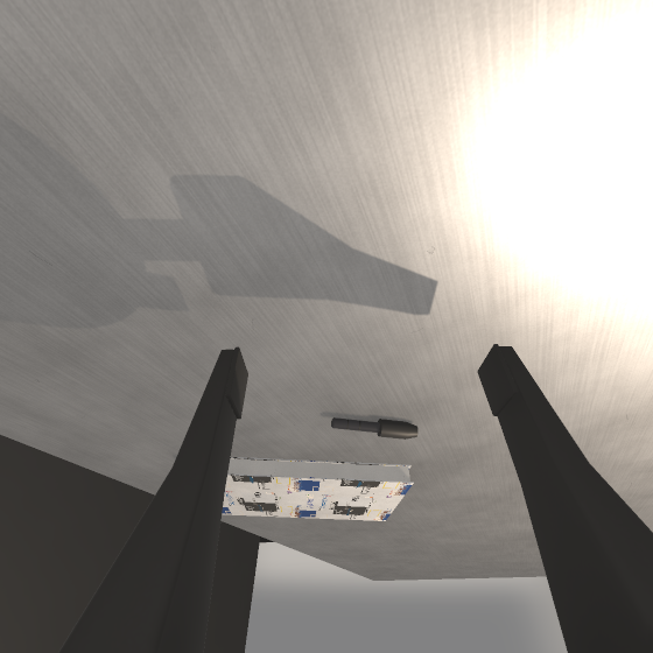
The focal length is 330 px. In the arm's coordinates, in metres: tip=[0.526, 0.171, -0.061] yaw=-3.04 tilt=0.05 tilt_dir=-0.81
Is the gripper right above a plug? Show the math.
Plug: at (379, 427)
Where the gripper would land: (361, 310)
Gap right in the image ≈ 0.017 m
Gap up in the image ≈ -0.093 m
Image right, in the arm's axes = (cos(yaw), sin(yaw)) = (cos(-3.04), sin(-3.04)) = (-0.995, -0.101)
Image up, in the arm's axes = (-sin(yaw), cos(yaw)) = (0.101, -0.995)
Move = gap right × image right + gap up × image up = 0.017 × (-0.995, -0.101) + (-0.093) × (0.101, -0.995) = (-0.026, 0.091) m
New position = tip + move = (0.526, 0.171) + (-0.026, 0.091) = (0.500, 0.262) m
Length of the move = √((-0.026)² + 0.091²) = 0.095 m
Lined up (within 0.02 m)? 0.095 ≥ 0.02, so no
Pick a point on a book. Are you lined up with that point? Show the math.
Book: at (314, 489)
Where the gripper would land: (361, 310)
Gap right in the image ≈ -0.027 m
Gap up in the image ≈ -0.189 m
Image right, in the arm's axes = (cos(yaw), sin(yaw)) = (cos(-3.04), sin(-3.04)) = (-0.995, -0.101)
Image up, in the arm's axes = (-sin(yaw), cos(yaw)) = (0.101, -0.995)
Move = gap right × image right + gap up × image up = -0.027 × (-0.995, -0.101) + (-0.189) × (0.101, -0.995) = (0.008, 0.191) m
New position = tip + move = (0.526, 0.171) + (0.008, 0.191) = (0.534, 0.362) m
Length of the move = √(0.008² + 0.191²) = 0.191 m
Lined up (within 0.02 m)? 0.191 ≥ 0.02, so no
